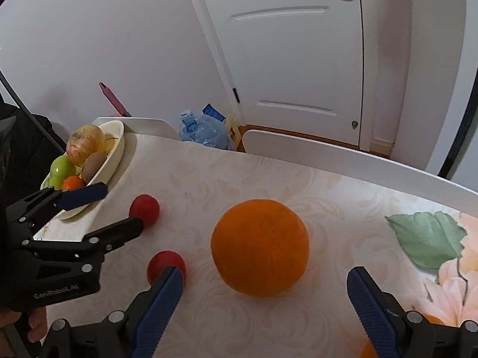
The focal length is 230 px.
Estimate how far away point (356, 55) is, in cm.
74.7
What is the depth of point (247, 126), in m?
1.476
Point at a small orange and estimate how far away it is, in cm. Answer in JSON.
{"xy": [73, 183], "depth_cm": 21.4}
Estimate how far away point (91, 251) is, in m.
0.118
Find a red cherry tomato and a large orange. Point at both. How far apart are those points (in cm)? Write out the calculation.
Red cherry tomato: pixel (146, 206), depth ≈ 19.2 cm
Large orange: pixel (259, 242), depth ≈ 12.1 cm
Difference across the image ≈ 10.9 cm
Depth difference = 19.2 - 12.1 = 7.1 cm
Straight-line distance = √(difference across the image² + depth difference²) = √(10.9² + 7.1²) = 13.0 cm
